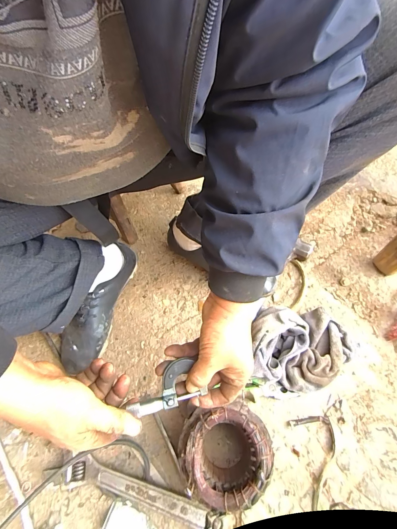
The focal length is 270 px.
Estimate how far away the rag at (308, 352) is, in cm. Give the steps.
Edge pixels: (253, 352), (352, 352)
Real span ≈ 17.9 cm
Apparent span = 352 - 253 = 99 px
Distance = focal length * real span / apparent span = 270 * 17.9 / 99 = 48.8 cm
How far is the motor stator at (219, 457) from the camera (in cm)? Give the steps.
Edge pixels: (235, 401), (235, 512)
Real span ≈ 15.9 cm
Apparent span = 512 - 401 = 111 px
Distance = focal length * real span / apparent span = 270 * 15.9 / 111 = 38.7 cm
